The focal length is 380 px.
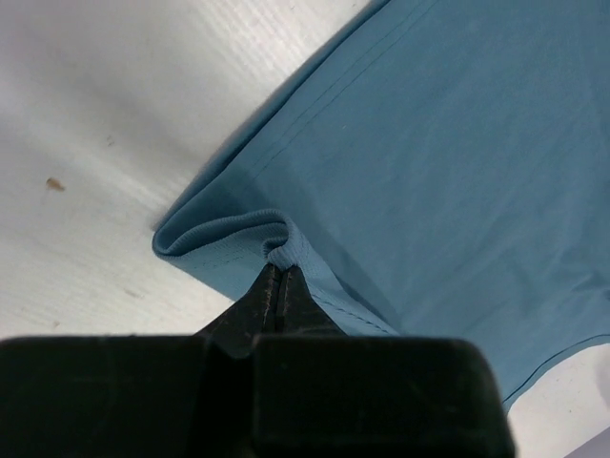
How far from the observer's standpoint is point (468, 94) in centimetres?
19.1

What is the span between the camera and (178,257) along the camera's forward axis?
18.3 cm

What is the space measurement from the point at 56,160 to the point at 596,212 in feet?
1.139

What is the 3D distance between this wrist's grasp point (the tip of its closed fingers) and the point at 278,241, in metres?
0.026

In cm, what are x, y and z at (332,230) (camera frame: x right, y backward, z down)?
(2.0, -21.3, -0.1)

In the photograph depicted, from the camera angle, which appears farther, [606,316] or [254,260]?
[606,316]

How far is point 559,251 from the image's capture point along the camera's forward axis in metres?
0.290

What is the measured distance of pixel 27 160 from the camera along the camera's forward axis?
0.483ft

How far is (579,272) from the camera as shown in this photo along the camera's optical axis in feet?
1.013

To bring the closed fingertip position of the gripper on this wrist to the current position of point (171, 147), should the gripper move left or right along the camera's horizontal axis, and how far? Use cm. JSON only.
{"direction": "left", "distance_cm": 5.0}

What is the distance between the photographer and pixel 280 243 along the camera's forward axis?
17.1cm

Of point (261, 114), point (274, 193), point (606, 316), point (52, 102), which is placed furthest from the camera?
point (606, 316)

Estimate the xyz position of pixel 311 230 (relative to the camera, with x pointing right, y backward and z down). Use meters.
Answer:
(0.007, -0.209, -0.001)

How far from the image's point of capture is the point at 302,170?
187 millimetres

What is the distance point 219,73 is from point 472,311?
26.2cm

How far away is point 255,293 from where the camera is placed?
0.110m

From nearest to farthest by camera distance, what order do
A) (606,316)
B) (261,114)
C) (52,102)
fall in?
(52,102), (261,114), (606,316)

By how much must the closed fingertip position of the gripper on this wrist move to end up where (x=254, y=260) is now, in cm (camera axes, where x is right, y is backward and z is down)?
(-1.7, -4.3, -0.2)

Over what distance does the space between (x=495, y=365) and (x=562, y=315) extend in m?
0.078

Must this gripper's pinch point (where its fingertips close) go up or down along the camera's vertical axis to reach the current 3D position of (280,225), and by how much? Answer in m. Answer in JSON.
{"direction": "up", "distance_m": 0.020}

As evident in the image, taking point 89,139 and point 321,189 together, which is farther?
point 321,189

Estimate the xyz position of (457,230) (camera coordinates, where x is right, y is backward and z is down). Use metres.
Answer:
(0.105, -0.245, -0.001)

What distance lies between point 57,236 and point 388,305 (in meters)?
0.205

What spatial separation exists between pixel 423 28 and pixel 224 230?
129 millimetres

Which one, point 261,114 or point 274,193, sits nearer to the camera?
point 261,114

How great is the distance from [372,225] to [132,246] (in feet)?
0.428

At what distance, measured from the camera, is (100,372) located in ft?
0.106
